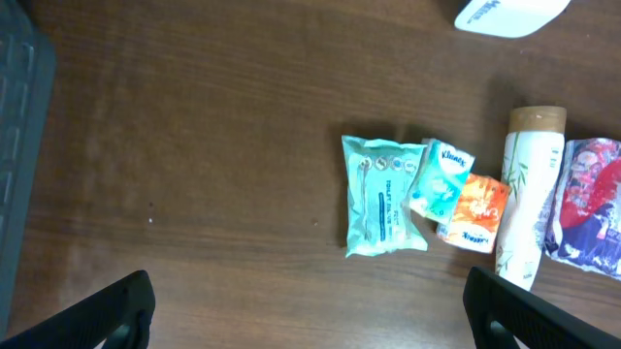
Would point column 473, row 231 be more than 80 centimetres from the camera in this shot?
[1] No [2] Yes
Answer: [1]
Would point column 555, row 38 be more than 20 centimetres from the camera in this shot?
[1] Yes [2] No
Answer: [1]
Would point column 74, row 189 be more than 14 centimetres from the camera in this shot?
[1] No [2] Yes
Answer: [2]
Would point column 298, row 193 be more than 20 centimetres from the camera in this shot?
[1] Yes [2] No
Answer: [1]
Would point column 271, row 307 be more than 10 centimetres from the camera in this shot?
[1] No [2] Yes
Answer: [2]
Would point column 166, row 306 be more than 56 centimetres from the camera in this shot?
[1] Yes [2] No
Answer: [2]
